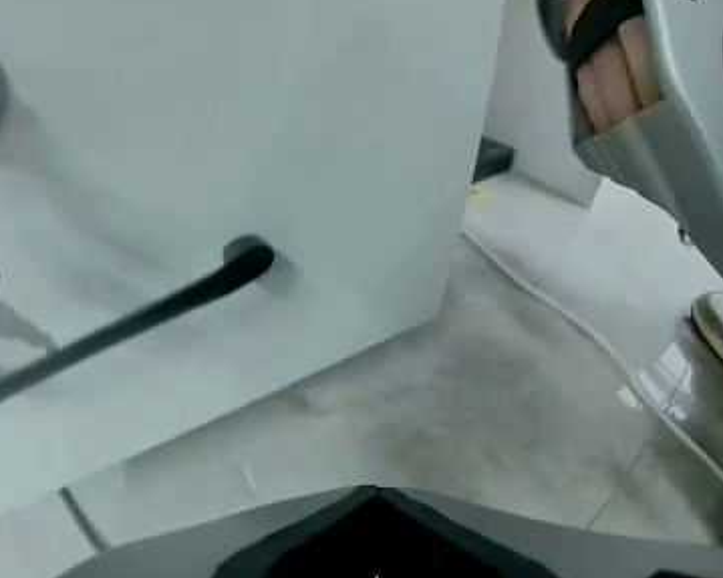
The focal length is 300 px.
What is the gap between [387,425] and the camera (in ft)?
0.73

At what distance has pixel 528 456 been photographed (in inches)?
7.77

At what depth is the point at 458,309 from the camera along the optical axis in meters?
0.32

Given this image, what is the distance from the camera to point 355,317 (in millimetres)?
143

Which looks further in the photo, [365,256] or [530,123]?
[530,123]

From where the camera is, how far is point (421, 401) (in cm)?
23.7

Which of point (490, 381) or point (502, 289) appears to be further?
point (502, 289)

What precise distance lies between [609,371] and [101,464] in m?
0.41

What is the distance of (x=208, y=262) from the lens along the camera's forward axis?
89 mm

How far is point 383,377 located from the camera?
0.841ft

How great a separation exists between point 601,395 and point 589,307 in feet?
0.42

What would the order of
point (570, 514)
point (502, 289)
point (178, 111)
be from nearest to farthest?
point (178, 111), point (570, 514), point (502, 289)

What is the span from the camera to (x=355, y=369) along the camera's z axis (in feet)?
0.86

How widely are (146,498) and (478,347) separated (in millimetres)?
317

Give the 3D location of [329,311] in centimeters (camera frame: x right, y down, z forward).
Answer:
(-1.4, 0.9, 13.1)

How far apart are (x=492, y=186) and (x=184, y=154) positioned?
597 millimetres

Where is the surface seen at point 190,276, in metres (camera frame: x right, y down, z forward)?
(-0.053, -0.005, 0.088)

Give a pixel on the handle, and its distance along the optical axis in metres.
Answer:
(121, 329), 0.067 metres
